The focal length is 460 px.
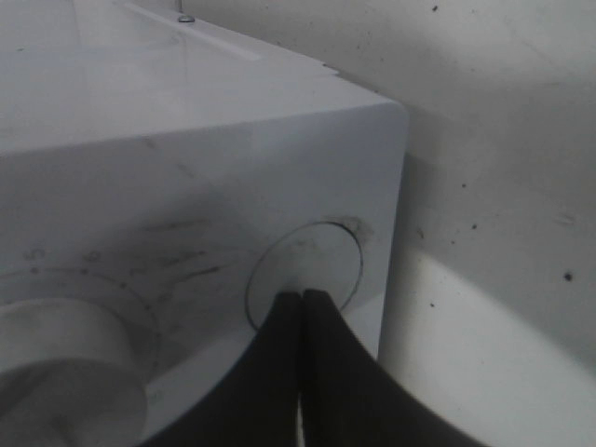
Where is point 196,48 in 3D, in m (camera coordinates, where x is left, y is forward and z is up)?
(0.036, 0.165, 0.055)

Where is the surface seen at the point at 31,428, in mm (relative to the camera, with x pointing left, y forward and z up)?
(45, 80, -38)

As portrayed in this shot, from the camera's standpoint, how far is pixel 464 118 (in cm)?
12.6

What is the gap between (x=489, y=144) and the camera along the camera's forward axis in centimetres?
12.1

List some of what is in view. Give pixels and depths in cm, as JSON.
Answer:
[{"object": "round release button", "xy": [321, 256], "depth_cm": 12.2}]

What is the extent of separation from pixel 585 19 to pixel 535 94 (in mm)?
18

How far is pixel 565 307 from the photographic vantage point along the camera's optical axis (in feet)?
0.364

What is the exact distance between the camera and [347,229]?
12.3cm

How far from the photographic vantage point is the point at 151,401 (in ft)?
0.364

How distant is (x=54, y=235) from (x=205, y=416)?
0.044 metres

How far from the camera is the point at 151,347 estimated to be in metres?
0.105

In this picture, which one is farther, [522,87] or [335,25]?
[335,25]

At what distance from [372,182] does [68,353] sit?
7.8 cm

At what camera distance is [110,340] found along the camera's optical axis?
87 millimetres

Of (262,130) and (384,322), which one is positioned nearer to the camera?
(262,130)

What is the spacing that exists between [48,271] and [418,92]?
0.108 meters

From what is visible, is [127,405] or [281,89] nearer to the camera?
[127,405]

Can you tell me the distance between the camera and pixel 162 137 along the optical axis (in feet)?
0.291
